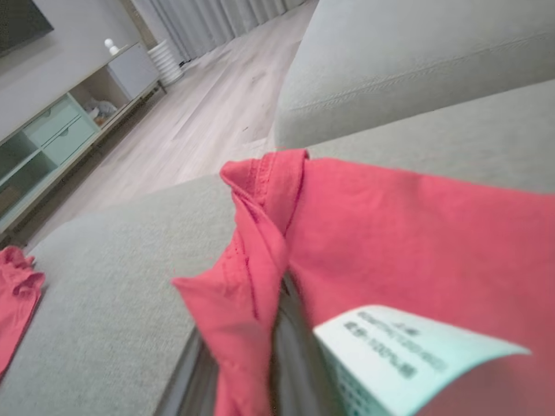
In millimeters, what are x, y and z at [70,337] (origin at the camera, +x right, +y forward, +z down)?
(-163, 200, 102)

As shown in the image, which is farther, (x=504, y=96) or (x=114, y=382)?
(x=504, y=96)

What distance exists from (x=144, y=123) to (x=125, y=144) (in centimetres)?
28.9

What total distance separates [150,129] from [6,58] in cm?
107.7

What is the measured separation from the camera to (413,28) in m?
0.422

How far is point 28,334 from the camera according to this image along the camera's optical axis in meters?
0.229

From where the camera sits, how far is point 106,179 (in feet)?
5.631

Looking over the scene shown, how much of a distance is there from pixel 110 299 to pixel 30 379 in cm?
8.2

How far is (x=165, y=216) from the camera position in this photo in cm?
28.7

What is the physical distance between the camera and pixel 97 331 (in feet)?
0.631

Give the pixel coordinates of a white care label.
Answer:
(400,353)

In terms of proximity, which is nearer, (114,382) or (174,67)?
(114,382)

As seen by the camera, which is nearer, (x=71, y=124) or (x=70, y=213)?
(x=70, y=213)

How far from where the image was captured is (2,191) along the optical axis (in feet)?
5.202

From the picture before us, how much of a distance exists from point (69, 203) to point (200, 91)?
4.105 feet

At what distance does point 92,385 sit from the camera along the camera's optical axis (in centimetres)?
15.9

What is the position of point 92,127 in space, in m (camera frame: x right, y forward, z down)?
(-1.333, 1.971, -0.581)

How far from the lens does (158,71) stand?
2.702m
